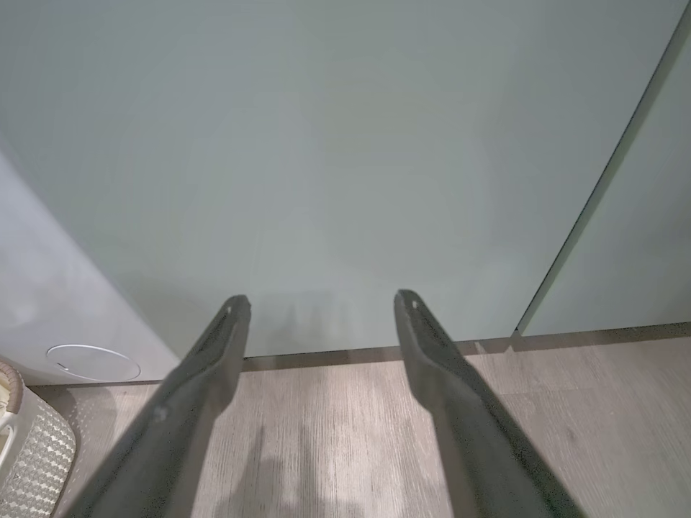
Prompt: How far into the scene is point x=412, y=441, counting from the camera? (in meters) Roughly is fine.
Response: Estimated at 0.45 meters.

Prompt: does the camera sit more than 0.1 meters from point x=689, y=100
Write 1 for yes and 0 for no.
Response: 1

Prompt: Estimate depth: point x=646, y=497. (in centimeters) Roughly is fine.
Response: 40 centimeters.

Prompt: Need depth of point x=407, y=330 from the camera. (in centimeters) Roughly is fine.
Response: Around 9 centimeters.

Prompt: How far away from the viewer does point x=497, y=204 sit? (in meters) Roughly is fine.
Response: Estimated at 0.29 meters.

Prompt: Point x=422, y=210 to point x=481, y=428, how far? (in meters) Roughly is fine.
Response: That's roughly 0.23 meters.

